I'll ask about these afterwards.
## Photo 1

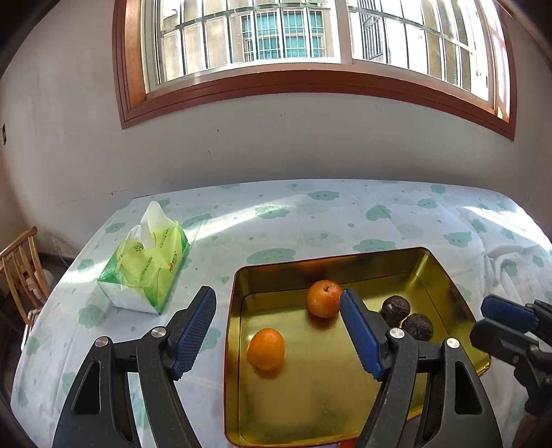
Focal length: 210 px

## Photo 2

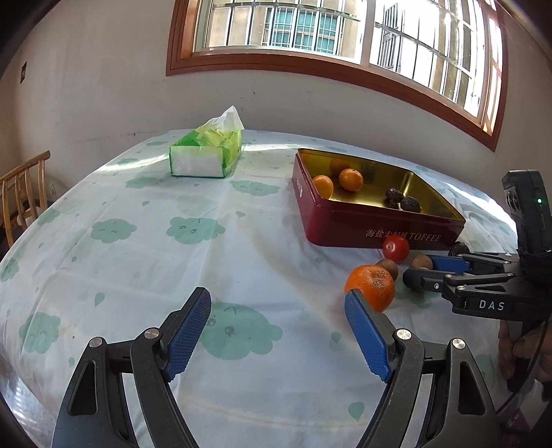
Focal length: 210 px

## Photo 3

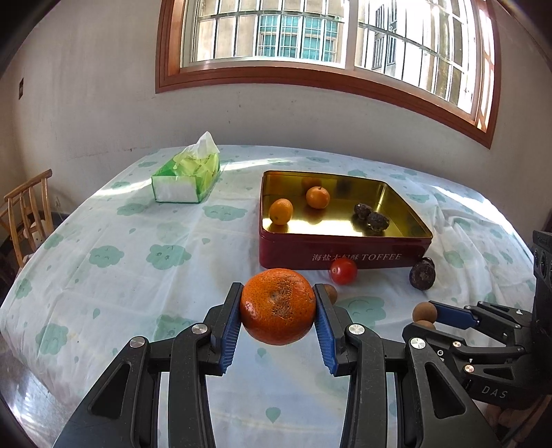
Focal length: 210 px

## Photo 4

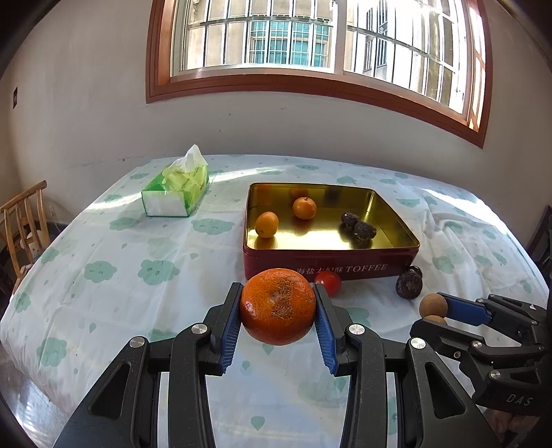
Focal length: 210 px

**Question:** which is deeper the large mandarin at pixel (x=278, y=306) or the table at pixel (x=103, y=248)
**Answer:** The table.

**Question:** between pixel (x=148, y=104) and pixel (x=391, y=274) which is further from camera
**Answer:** Pixel (x=148, y=104).

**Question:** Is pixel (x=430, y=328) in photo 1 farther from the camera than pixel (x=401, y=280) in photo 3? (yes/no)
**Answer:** No.

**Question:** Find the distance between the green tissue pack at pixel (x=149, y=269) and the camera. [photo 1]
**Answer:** 224 millimeters.

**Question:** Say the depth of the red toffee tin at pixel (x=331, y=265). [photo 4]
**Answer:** 239 millimeters.

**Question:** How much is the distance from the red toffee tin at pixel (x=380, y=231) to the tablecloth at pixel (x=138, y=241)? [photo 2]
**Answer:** 252 millimeters.

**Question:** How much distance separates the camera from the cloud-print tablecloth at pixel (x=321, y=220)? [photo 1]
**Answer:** 367 millimeters.

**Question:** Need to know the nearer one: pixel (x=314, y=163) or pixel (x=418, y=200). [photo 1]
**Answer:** Pixel (x=418, y=200).

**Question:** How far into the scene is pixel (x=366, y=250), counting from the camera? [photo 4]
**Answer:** 230 millimeters.

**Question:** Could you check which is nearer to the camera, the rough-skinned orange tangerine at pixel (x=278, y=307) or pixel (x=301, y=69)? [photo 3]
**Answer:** The rough-skinned orange tangerine at pixel (x=278, y=307).

